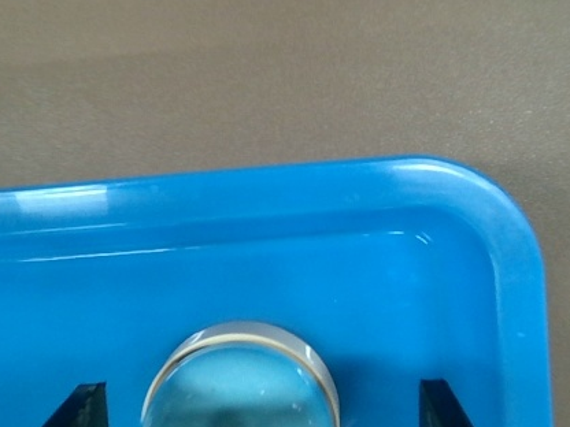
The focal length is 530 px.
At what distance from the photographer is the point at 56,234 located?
15.6 cm

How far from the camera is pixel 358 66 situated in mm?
174

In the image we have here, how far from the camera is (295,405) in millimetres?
153

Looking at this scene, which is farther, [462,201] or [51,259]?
[51,259]

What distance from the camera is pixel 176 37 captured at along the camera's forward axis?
0.177 m

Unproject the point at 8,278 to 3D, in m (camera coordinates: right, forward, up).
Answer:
(-0.096, 0.187, -0.023)

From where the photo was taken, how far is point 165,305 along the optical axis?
184 millimetres

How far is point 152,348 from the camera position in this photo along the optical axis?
18.6cm

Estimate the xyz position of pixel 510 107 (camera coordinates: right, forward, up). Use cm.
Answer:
(7.4, 17.1, 3.5)

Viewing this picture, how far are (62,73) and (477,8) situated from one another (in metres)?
0.140

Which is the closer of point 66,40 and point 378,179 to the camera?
point 378,179

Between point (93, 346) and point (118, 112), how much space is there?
8.2cm

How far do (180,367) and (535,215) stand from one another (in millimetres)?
124

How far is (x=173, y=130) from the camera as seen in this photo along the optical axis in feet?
0.589

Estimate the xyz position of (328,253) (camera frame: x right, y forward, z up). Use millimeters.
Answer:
(15, 178, -13)

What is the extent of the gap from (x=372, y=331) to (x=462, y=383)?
33 mm

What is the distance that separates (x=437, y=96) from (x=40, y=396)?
172mm

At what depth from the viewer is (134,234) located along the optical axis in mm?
177

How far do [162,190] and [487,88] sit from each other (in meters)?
0.109

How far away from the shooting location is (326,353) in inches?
7.14
